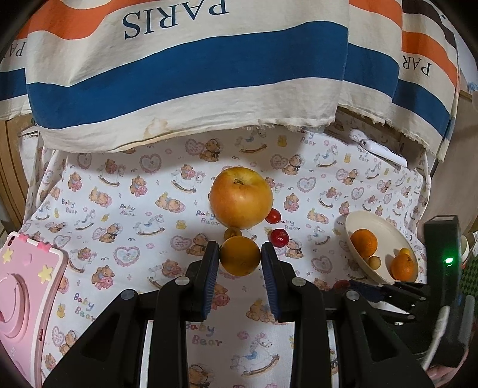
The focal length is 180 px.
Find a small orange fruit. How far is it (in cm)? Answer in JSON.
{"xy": [239, 255], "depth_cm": 11.6}
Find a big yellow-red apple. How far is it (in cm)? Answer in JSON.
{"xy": [240, 197], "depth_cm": 22.0}
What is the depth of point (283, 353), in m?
0.128
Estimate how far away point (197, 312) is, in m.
0.064
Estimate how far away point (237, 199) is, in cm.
21.9
